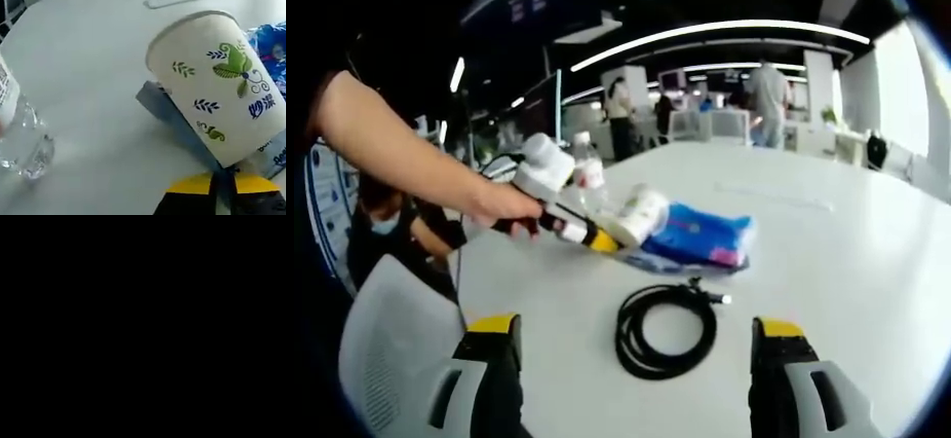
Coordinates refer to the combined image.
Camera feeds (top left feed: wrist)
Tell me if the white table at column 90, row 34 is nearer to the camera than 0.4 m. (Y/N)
Y
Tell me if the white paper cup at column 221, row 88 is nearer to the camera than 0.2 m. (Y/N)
Y
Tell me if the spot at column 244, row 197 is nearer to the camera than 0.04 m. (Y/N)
N
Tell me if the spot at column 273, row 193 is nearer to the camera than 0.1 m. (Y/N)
Y
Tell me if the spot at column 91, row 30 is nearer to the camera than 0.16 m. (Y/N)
N
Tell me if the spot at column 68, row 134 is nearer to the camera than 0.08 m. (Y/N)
N
